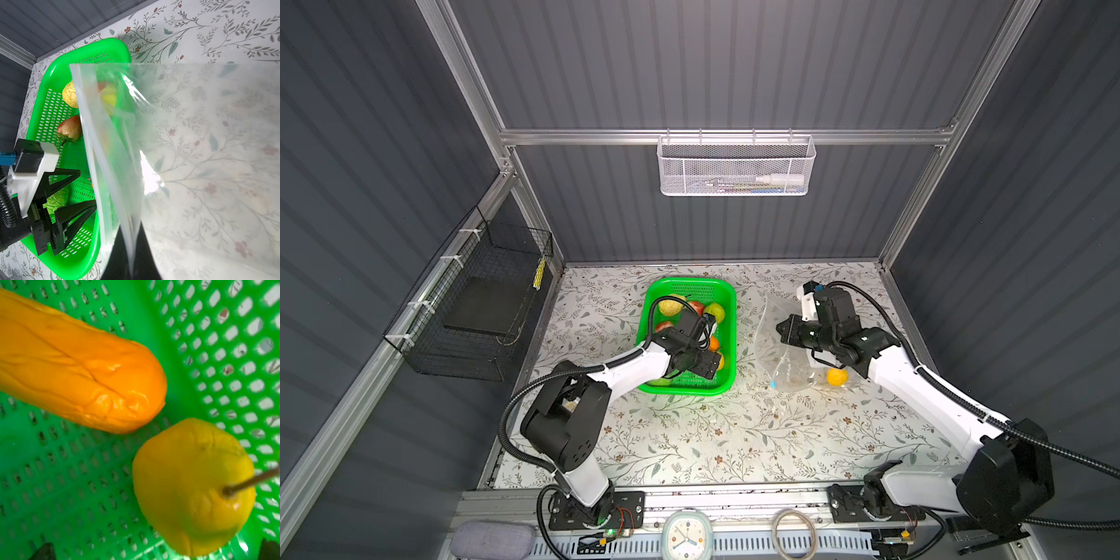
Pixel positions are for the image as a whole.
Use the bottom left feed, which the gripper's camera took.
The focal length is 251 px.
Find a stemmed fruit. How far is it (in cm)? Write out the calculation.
Position in the image: (191, 488)
Edge pixels: (174, 425), (251, 511)
Span in pixels = √((251 - 174)² + (511 - 425)²) = 115 px
Physical span ≈ 4.4 cm
Depth = focal length · physical span / span in pixels = 251 · 4.4 / 115 = 9.6 cm
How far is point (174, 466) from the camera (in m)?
0.099
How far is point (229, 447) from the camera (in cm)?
10.0
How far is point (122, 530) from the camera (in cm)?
13.9
